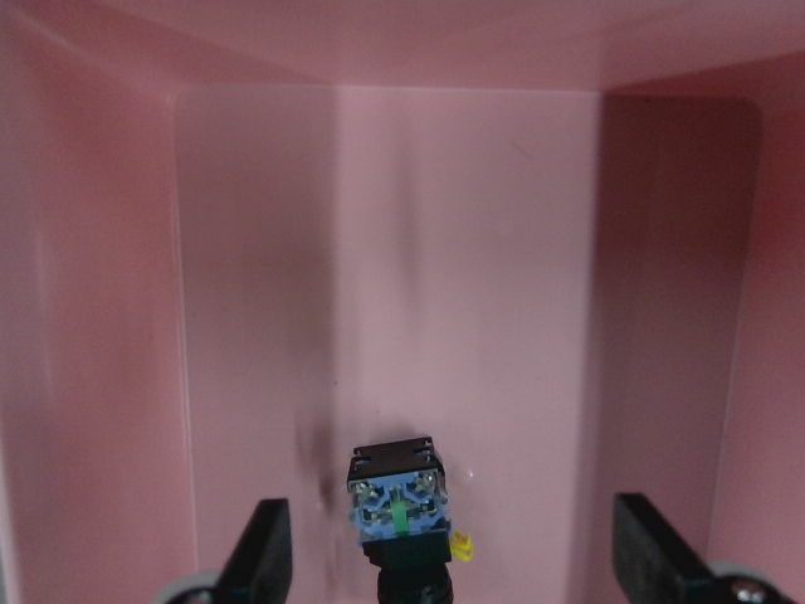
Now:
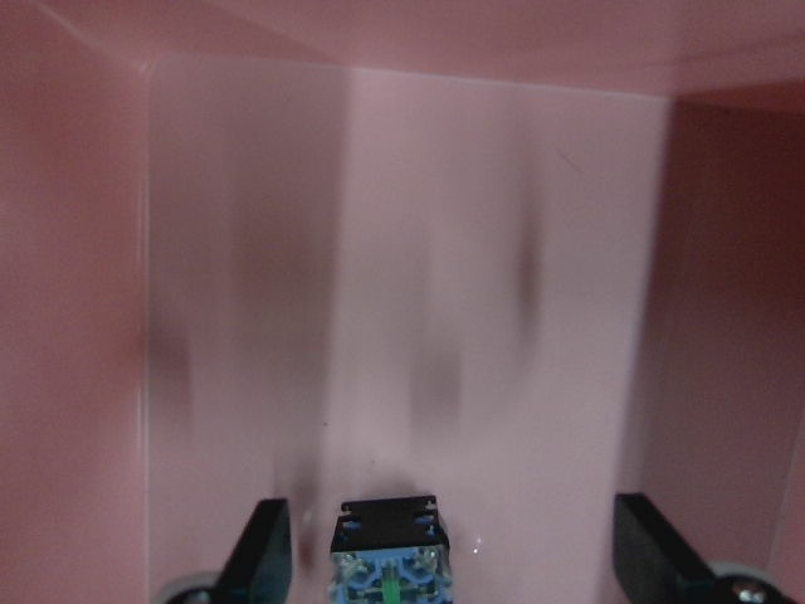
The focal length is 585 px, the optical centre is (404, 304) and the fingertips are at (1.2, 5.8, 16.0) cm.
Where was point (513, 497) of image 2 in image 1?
[496, 432]
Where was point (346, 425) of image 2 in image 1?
[353, 383]
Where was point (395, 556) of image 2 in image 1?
[399, 481]
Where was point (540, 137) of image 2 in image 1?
[497, 133]
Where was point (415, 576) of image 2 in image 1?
[417, 497]
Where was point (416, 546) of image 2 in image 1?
[417, 471]
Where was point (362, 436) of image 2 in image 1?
[367, 390]
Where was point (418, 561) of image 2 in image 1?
[419, 484]
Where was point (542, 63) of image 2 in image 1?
[492, 73]
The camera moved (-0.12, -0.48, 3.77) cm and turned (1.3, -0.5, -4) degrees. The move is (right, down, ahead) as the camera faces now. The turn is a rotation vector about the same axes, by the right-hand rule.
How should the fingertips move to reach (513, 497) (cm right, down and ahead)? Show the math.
In image 1: (496, 432)
Lens distortion: small
Corrected for the turn = (496, 432) rotated by (-1.3, 0.5, 4) degrees = (492, 452)
Disparity in y = 452 − 497 = -45 px
Pixels from centre = 452 − 304 = 148 px
Depth = (focal length × move down − pixels from centre × move ahead) ÷ disparity = (585 × (-0.48) − 148 × 3.77) ÷ (-45) = (-280.8 − 557.96) ÷ (-45) = -838.76 ÷ (-45) = 18.6 cm
Right of the camera = (x − centre x) × depth ÷ focal length = (513 − 404) × 18.6 ÷ 585 = 3.5 cm
Down from the camera = (y − centre y) × depth ÷ focal length = (497 − 304) × 18.6 ÷ 585 = 6.1 cm
From the fingertips = (right, down, depth) − fingertips = (3.5, 6.1, 18.6) − (1.2, 5.8, 16.0) = (2.3, 0.3, 2.6) cm
Between the fingers? no
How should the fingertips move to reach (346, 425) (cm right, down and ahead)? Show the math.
In image 1: (353, 383)
Lens distortion: small
Corrected for the turn = (353, 383) rotated by (-1.3, 0.5, 4) degrees = (352, 393)
Disparity in y = 393 − 425 = -32 px
Pixels from centre = 393 − 304 = 89 px
Depth = (focal length × move down − pixels from centre × move ahead) ÷ disparity = (585 × (-0.48) − 89 × 3.77) ÷ (-32) = (-280.8 − 335.53) ÷ (-32) = -616.33 ÷ (-32) = 19.3 cm
Right of the camera = (x − centre x) × depth ÷ focal length = (346 − 404) × 19.3 ÷ 585 = -1.9 cm
Down from the camera = (y − centre y) × depth ÷ focal length = (425 − 304) × 19.3 ÷ 585 = 4.0 cm
From the fingertips = (right, down, depth) − fingertips = (-1.9, 4.0, 19.3) − (1.2, 5.8, 16.0) = (-3.1, -1.8, 3.3) cm
Between the fingers? no
